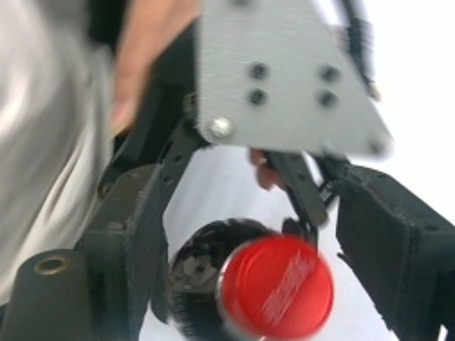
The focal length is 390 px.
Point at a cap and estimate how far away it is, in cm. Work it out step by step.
Position in the image: (277, 285)
Endpoints: (219, 289), (333, 289)
Span in pixels = 333 - 219 = 114 px
True span ≈ 3.6 cm
Distance = focal length × true span / span in pixels = 390 × 3.6 / 114 = 12.3 cm
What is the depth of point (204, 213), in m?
0.315
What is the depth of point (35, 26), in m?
0.302
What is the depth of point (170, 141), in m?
0.168
